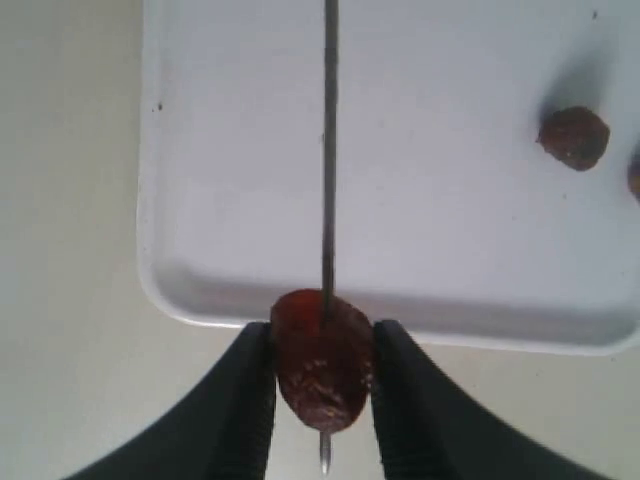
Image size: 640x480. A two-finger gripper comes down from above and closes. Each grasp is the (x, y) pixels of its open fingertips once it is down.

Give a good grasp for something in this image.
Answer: [[529, 172], [601, 97]]

